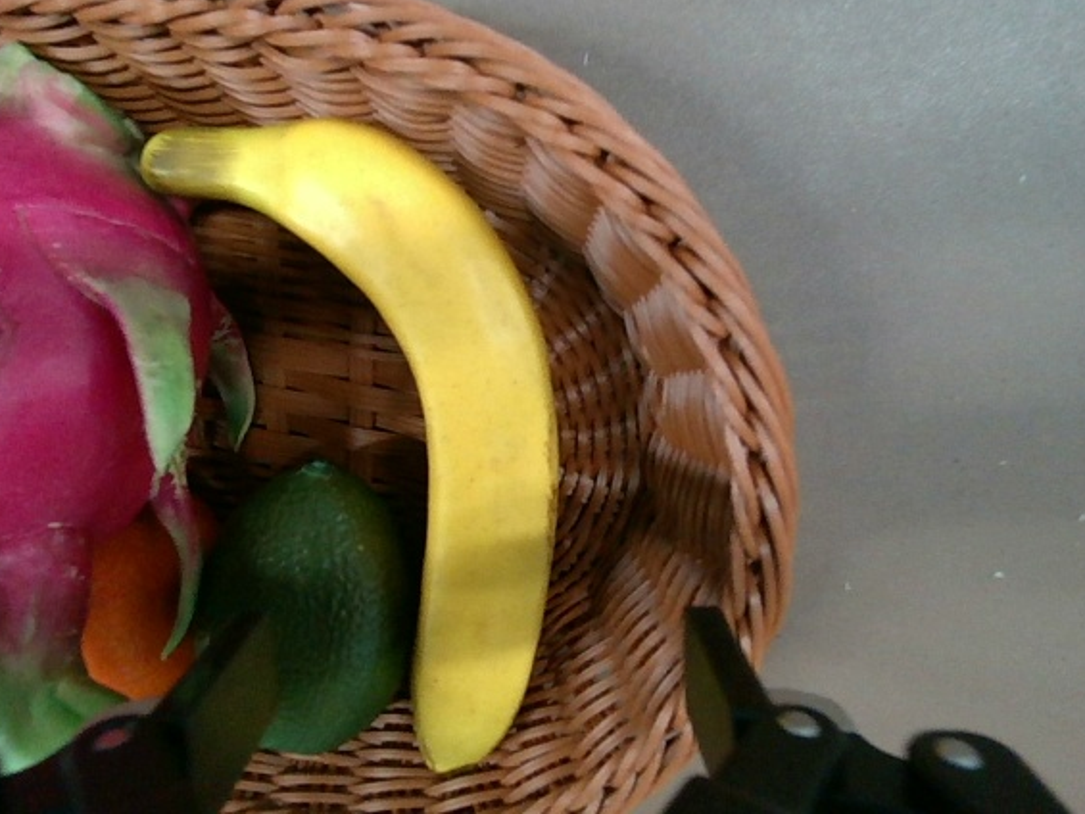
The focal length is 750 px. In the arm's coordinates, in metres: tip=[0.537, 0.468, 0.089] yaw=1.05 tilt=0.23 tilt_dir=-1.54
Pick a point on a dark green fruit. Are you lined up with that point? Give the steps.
Dark green fruit: pixel (313, 603)
Spot straight below the gripper: (509, 557)
Gap right in the image: about -0.052 m
Gap up in the image: about -0.014 m
Image right, in the arm's axes = (cos(yaw), sin(yaw)) = (cos(1.05), sin(1.05)) = (0.498, 0.867)
Image up, in the arm's axes = (-sin(yaw), cos(yaw)) = (-0.867, 0.498)
Move = gap right * image right + gap up * image up = -0.052 * (0.498, 0.867) + (-0.014) * (-0.867, 0.498) = (-0.014, -0.052) m
New position = tip + move = (0.537, 0.468) + (-0.014, -0.052) = (0.523, 0.416) m
Distance to move = sqrt((-0.014)^2 + (-0.052)^2) = 0.054 m
Lined up (within 0.02 m)? 0.054 >= 0.02, so no
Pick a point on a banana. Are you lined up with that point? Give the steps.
Banana: pixel (467, 429)
Spot straight below the gripper: (509, 557)
Gap right in the image: about -0.010 m
Gap up in the image: about 0.034 m
Image right, in the arm's axes = (cos(yaw), sin(yaw)) = (cos(1.05), sin(1.05)) = (0.498, 0.867)
Image up, in the arm's axes = (-sin(yaw), cos(yaw)) = (-0.867, 0.498)
Move = gap right * image right + gap up * image up = -0.010 * (0.498, 0.867) + 0.034 * (-0.867, 0.498) = (-0.034, 0.008) m
New position = tip + move = (0.537, 0.468) + (-0.034, 0.008) = (0.503, 0.476) m
Distance to move = sqrt((-0.034)^2 + 0.008^2) = 0.035 m
Lined up (within 0.02 m)? 0.035 >= 0.02, so no
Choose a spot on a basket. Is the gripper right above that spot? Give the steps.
Basket: pixel (680, 375)
Spot straight below the gripper: (509, 557)
Gap right in the image: about 0.042 m
Gap up in the image: about 0.047 m
Image right, in the arm's axes = (cos(yaw), sin(yaw)) = (cos(1.05), sin(1.05)) = (0.498, 0.867)
Image up, in the arm's axes = (-sin(yaw), cos(yaw)) = (-0.867, 0.498)
Move = gap right * image right + gap up * image up = 0.042 * (0.498, 0.867) + 0.047 * (-0.867, 0.498) = (-0.020, 0.060) m
New position = tip + move = (0.537, 0.468) + (-0.020, 0.060) = (0.517, 0.528) m
Distance to move = sqrt((-0.020)^2 + 0.060^2) = 0.063 m
Lined up (within 0.02 m)? 0.063 >= 0.02, so no
